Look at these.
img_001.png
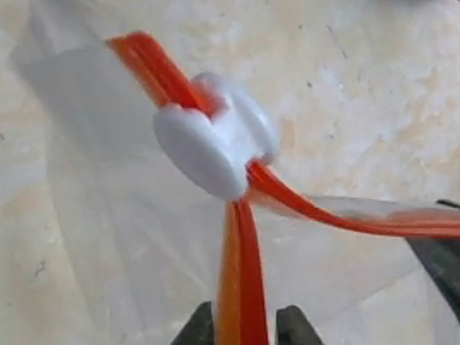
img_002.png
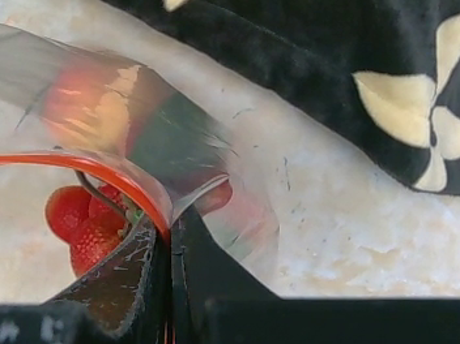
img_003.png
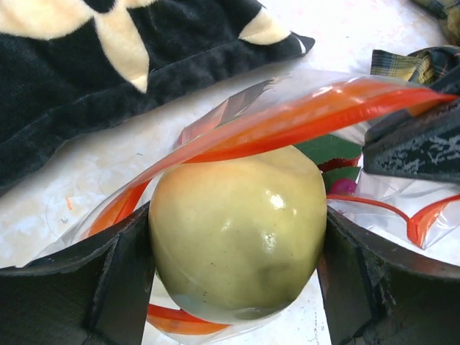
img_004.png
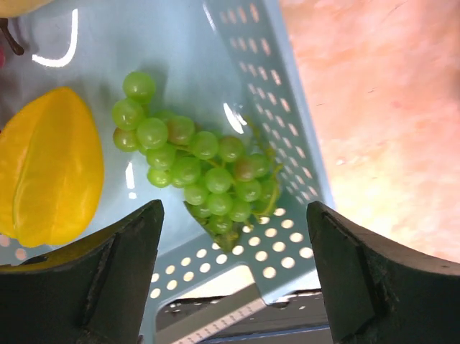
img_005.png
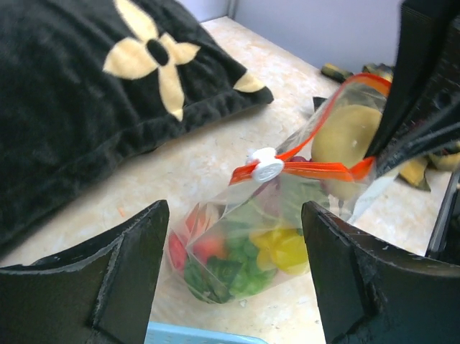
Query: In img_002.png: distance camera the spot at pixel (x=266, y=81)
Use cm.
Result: 33.6cm.
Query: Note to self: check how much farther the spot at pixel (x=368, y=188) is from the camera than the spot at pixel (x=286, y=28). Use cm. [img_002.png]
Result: 7.3cm.
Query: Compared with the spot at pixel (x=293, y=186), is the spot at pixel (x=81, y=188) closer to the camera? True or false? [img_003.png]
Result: False.
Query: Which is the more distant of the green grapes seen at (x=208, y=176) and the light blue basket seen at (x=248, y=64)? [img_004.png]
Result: The green grapes.
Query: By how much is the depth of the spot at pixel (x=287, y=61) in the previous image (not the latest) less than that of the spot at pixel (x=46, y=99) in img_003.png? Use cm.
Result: 13.0cm.
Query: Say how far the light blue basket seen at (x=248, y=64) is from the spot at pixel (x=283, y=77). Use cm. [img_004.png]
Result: 4.2cm.
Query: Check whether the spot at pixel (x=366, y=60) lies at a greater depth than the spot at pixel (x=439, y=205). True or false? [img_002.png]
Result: False.
